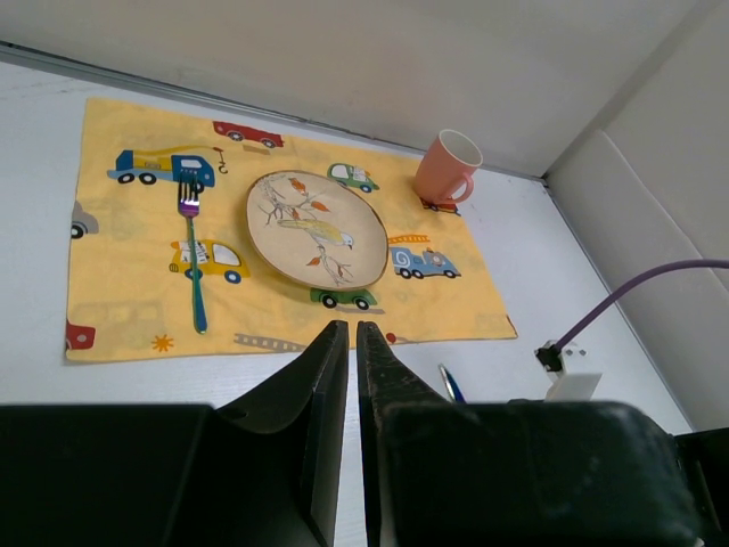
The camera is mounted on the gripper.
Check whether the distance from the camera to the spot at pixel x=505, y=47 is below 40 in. yep
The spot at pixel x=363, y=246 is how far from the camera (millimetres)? 608 mm
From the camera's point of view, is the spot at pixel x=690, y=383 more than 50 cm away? yep
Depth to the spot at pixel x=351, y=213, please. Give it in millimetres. 633 mm
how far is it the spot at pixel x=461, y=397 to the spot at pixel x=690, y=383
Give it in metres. 0.502 m
